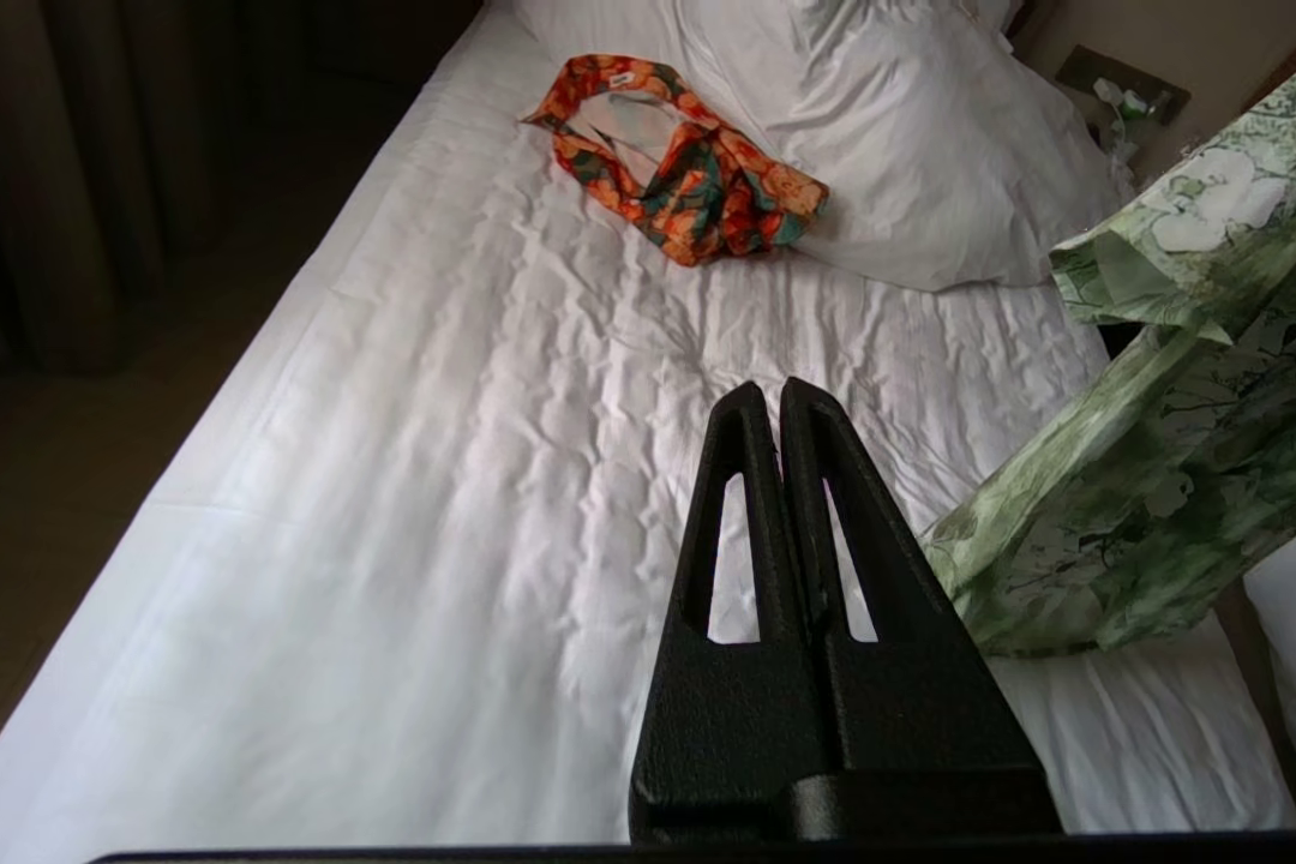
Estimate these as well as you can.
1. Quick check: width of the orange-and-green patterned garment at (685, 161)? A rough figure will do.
Approximately 8 inches
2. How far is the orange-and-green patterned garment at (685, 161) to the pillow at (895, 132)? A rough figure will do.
Approximately 12 inches
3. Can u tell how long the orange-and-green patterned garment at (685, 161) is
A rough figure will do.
Approximately 17 inches
